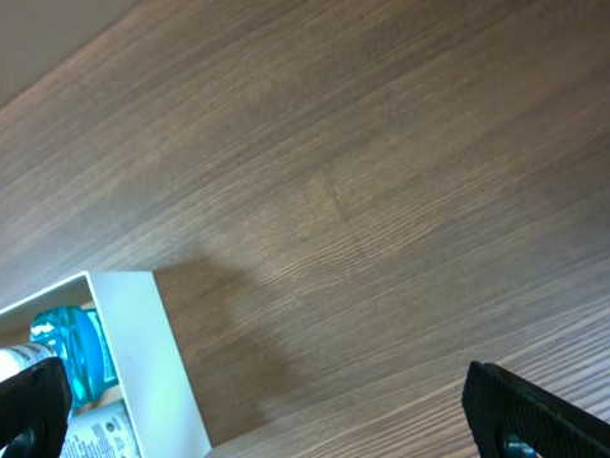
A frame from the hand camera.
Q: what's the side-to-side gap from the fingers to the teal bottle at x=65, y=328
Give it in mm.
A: Left 157 mm.
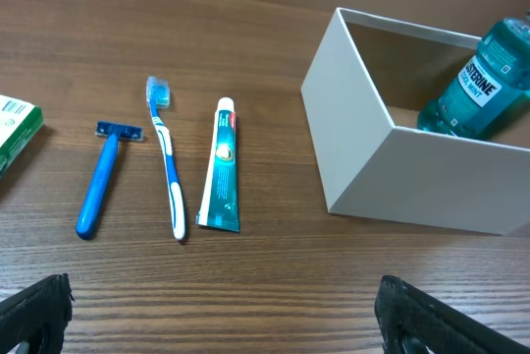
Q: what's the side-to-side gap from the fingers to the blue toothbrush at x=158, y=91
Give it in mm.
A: Left 70 mm.
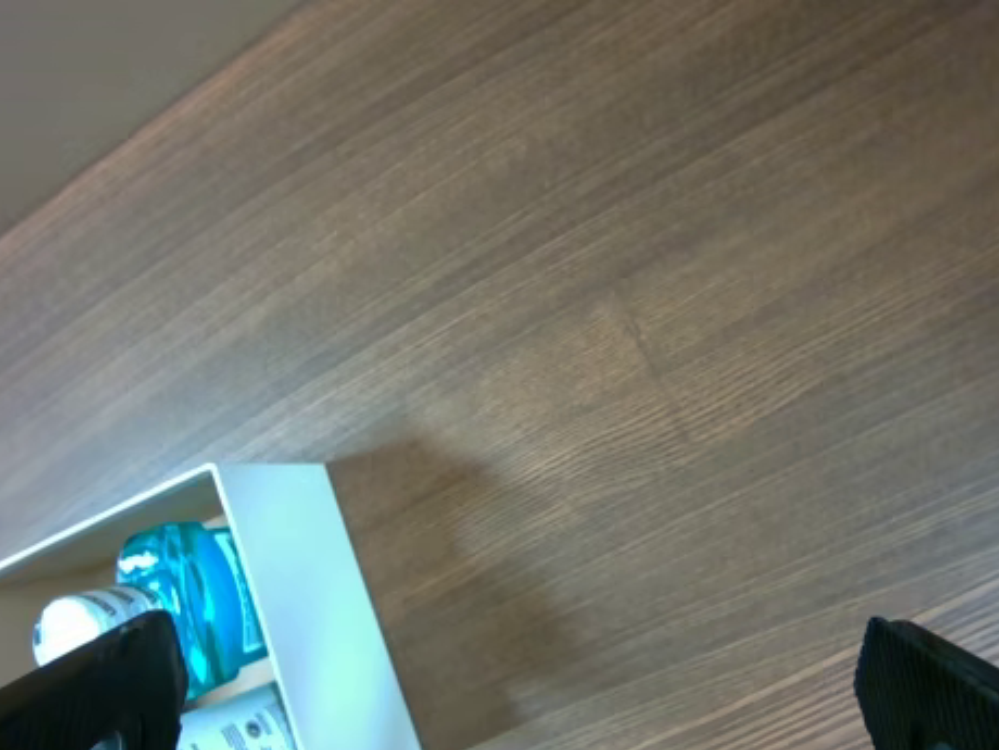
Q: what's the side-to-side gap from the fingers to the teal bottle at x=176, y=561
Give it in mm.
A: Left 157 mm.
